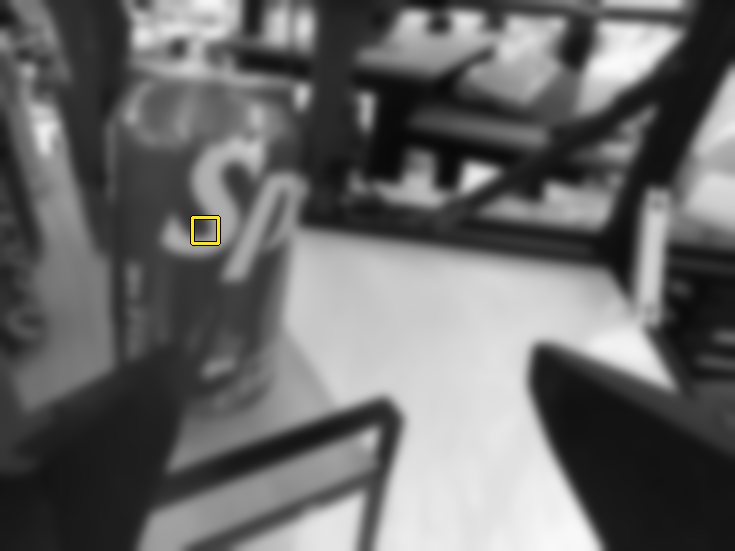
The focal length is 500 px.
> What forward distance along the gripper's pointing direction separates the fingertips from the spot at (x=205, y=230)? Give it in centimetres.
5.2 centimetres.
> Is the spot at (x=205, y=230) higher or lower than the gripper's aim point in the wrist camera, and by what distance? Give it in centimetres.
Up 1.8 centimetres.
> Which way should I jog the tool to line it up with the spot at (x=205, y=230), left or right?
Left.
